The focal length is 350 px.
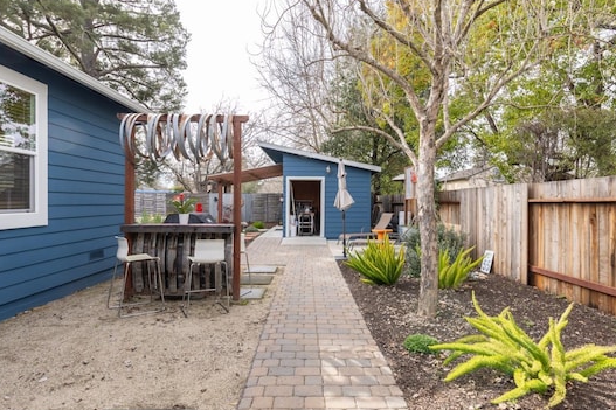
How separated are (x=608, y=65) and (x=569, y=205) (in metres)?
5.64

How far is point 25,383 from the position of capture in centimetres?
260

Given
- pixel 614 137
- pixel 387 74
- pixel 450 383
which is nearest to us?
pixel 450 383

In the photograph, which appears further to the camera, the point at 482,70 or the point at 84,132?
the point at 482,70

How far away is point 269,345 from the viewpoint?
3187 mm

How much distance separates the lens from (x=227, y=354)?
3055 mm

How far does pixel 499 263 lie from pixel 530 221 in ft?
3.19

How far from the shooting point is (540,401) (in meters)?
2.10

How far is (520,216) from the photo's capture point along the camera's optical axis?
511 centimetres

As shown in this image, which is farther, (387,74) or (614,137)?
(614,137)

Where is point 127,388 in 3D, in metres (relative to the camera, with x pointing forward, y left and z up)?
(2.51, 1.25, -1.28)

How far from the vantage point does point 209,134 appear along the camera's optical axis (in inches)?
171

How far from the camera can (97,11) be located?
11267 millimetres

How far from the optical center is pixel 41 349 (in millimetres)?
3180

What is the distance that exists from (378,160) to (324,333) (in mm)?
13078

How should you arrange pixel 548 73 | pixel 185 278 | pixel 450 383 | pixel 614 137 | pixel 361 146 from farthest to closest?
pixel 361 146 > pixel 548 73 > pixel 614 137 > pixel 185 278 > pixel 450 383

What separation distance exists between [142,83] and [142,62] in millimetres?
737

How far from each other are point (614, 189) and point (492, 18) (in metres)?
3.52

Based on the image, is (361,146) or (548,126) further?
(361,146)

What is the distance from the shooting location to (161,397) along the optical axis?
7.83 feet

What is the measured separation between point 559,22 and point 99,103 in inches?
248

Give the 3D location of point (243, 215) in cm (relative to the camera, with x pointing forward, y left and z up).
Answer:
(1707, 308, -50)

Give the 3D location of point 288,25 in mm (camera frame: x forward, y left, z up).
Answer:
(4813, 270, 2466)
